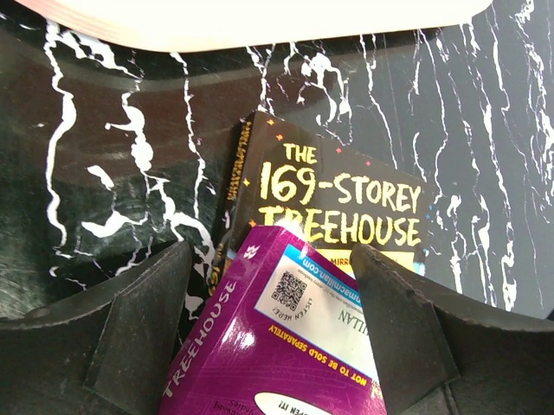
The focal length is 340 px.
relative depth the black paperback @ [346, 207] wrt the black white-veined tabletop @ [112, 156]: 38 millimeters
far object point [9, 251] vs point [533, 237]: point [533, 237]
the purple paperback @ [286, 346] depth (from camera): 127 millimeters
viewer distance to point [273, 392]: 123 millimeters
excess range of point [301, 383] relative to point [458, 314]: 53 millimeters
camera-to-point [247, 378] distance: 119 millimeters
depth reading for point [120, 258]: 140 millimeters
